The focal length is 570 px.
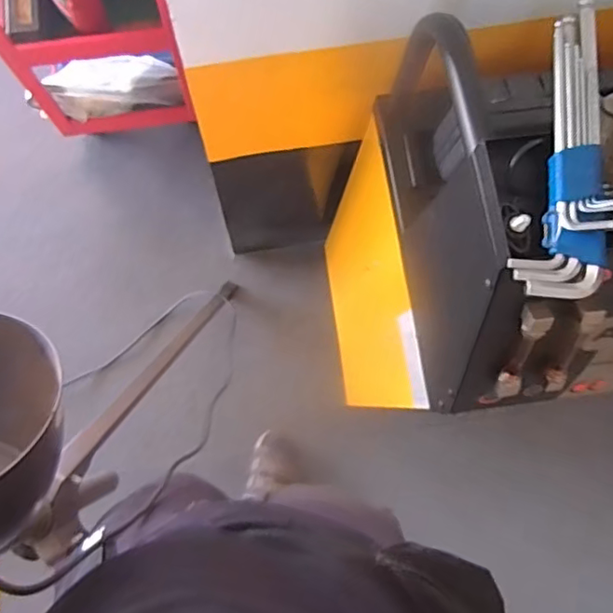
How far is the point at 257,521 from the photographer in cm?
53.1

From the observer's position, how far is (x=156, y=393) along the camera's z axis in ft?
4.196

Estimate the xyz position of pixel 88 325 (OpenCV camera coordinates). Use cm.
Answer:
(-53.1, 4.1, 137.3)

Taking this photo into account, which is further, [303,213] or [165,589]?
[303,213]

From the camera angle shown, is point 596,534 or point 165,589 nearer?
point 165,589

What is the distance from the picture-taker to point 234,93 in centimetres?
66.3

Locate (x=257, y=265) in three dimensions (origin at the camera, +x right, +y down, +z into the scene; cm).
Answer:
(-11.8, -10.2, 135.8)

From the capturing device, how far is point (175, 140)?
1.315 metres

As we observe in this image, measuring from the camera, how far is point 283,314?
136.8 cm

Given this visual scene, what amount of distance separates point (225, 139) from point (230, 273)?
61.0 cm

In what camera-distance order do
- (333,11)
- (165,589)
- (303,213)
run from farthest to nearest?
(303,213)
(333,11)
(165,589)

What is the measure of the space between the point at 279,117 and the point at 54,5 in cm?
55.9

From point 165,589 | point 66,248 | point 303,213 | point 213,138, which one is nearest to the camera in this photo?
point 165,589

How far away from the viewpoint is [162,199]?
1363 mm

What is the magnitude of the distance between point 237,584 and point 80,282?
1150 mm

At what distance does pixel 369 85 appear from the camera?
28.33 inches

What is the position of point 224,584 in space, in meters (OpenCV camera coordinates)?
(-0.055, 0.180, 0.393)

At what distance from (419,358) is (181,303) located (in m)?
0.806

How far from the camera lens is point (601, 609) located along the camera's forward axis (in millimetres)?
1331

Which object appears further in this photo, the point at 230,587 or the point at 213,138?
the point at 213,138

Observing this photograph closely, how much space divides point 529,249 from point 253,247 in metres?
0.954

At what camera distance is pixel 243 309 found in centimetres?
134.7

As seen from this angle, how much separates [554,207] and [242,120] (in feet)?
1.500
